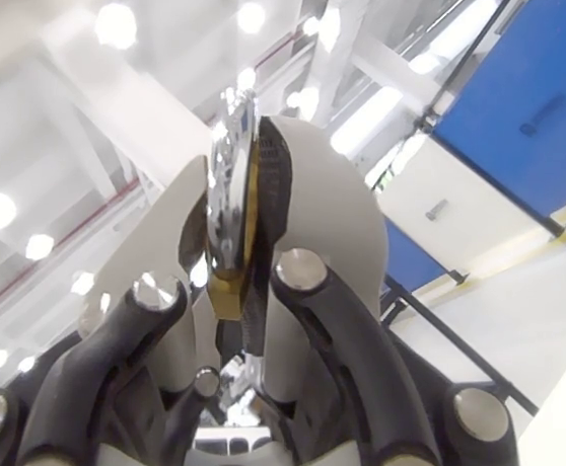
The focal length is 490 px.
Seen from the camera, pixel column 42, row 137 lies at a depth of 4.58 meters.
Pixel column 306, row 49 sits 6.37 meters from the camera.
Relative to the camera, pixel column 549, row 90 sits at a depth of 2.61 meters.
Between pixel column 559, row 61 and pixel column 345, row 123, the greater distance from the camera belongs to pixel column 345, row 123.
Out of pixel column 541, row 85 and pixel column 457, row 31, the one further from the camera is pixel column 457, row 31.
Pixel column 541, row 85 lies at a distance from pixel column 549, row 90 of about 0.05 meters.
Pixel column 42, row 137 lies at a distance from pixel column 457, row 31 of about 5.58 meters.
